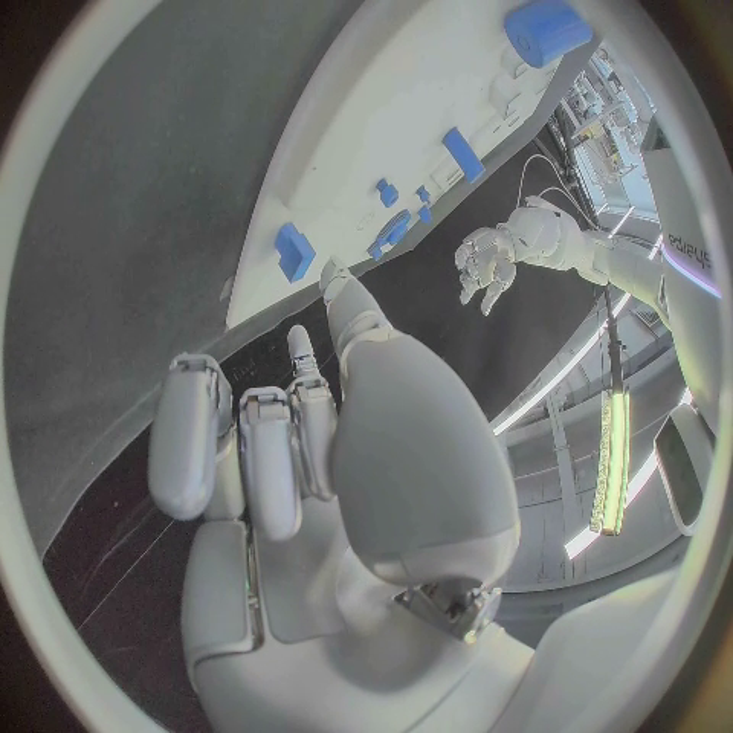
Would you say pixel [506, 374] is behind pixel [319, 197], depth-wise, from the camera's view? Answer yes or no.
Yes
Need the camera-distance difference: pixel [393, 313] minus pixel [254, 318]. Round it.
~91 centimeters
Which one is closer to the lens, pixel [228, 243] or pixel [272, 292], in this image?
Pixel [228, 243]
